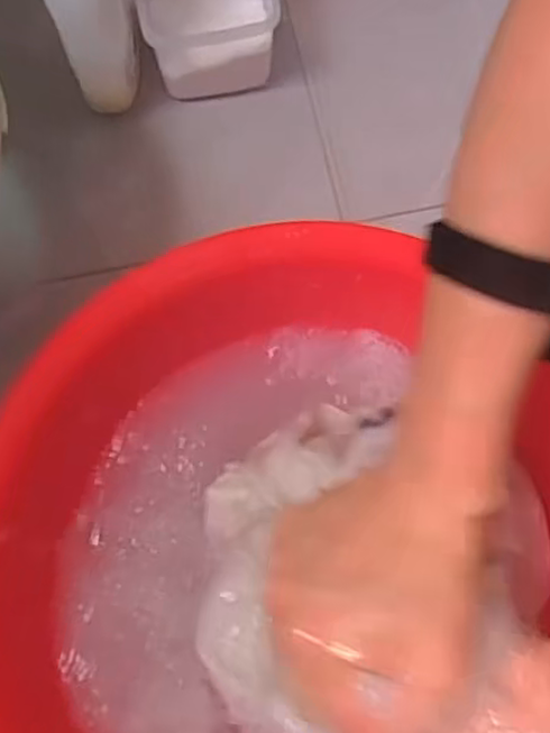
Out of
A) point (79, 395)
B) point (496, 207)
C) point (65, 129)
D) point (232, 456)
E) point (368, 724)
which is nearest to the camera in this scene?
point (496, 207)

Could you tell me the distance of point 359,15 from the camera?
24.95 inches

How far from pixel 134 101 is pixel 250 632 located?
407mm

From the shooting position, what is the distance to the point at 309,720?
34.2 cm

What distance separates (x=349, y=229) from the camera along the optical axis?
453mm

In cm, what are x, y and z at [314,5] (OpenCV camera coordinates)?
(3.4, -30.9, 62.6)

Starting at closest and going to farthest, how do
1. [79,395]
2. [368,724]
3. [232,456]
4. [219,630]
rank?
[368,724]
[219,630]
[79,395]
[232,456]

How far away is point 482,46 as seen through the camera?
2.083 feet

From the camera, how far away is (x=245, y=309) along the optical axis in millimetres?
474

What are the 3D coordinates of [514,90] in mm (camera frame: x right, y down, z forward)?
(88, -102, 273)

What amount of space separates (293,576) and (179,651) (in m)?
0.166

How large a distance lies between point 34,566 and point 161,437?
0.365 feet

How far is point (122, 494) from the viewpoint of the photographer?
0.492 metres

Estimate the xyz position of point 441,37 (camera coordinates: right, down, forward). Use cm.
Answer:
(14.4, -28.5, 63.7)

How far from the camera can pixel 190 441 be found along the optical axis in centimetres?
50.4

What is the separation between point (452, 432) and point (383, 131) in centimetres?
37.8

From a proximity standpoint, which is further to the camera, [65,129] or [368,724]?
[65,129]

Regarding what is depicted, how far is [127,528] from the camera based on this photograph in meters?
0.485

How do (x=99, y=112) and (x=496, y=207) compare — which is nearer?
(x=496, y=207)

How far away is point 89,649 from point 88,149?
360 millimetres

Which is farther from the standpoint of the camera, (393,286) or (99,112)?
(99,112)

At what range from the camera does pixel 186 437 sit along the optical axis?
50.7 centimetres

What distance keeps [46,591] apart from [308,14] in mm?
482
